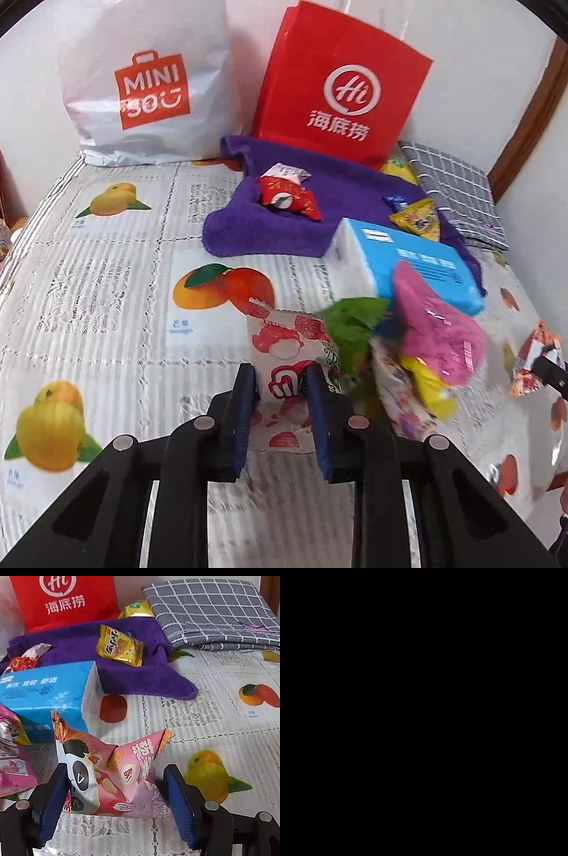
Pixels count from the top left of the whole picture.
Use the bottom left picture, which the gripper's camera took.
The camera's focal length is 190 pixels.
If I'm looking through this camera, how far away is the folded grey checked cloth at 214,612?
35.4 centimeters

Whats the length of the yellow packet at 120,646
7.9 centimeters

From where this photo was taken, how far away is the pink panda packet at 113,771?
10.7 centimeters

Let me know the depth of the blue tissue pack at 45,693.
20.1 centimeters

